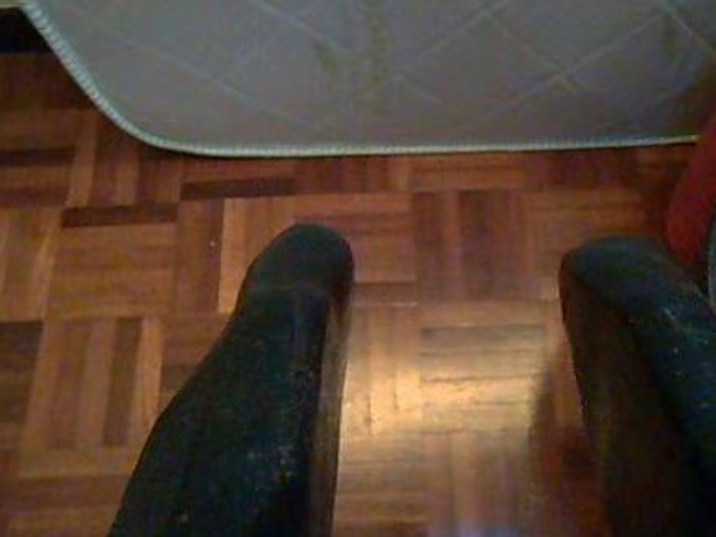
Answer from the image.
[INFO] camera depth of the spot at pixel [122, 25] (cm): 54.0
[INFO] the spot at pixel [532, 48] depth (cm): 55.7
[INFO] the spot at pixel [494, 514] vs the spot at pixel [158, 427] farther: spot at pixel [494, 514]
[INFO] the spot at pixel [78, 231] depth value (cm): 72.4
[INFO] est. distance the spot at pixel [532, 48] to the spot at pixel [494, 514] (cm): 41.3
